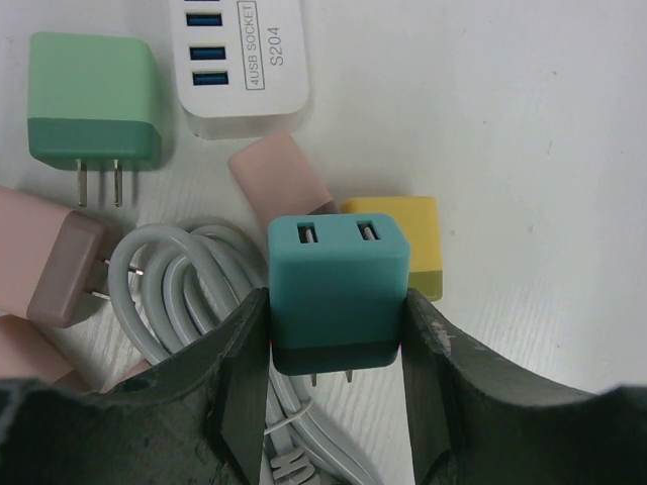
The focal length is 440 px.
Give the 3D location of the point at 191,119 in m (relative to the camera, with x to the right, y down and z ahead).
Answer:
(-0.051, -0.047, 0.171)

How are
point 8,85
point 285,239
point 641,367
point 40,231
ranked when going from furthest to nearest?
point 641,367 → point 8,85 → point 40,231 → point 285,239

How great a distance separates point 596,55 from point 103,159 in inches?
9.69

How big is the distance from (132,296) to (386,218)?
10.9 cm

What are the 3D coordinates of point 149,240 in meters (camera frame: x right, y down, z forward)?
(-0.064, -0.001, 0.163)

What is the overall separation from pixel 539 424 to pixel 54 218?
16.3 centimetres

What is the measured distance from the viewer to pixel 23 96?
0.582 feet

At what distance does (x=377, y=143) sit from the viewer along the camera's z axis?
0.203 m

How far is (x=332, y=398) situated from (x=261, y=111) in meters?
0.127

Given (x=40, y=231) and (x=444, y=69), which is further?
(x=444, y=69)

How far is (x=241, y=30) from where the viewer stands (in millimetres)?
165

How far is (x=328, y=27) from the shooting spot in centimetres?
20.0

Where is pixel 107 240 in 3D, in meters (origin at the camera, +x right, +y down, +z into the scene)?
(-0.080, -0.001, 0.165)

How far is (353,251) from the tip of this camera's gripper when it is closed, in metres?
0.034

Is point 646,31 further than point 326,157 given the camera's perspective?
Yes

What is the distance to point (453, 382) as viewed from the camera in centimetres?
7.7

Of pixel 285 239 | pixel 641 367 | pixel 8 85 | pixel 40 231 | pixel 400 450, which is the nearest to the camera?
pixel 285 239

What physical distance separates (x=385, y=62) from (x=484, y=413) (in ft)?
0.597

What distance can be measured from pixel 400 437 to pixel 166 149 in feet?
0.548

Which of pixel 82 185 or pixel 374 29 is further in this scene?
pixel 374 29

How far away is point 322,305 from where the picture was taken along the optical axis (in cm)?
12.4

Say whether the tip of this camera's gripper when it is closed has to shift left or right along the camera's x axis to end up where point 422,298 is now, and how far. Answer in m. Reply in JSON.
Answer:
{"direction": "right", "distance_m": 0.024}

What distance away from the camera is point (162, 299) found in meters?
0.168

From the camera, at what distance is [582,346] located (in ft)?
0.726

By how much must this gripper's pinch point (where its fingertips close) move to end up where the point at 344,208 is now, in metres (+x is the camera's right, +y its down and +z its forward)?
(0.003, -0.033, 0.029)

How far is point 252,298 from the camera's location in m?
0.133

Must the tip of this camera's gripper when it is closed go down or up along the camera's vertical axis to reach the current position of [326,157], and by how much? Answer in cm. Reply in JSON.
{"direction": "up", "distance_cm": 5.8}
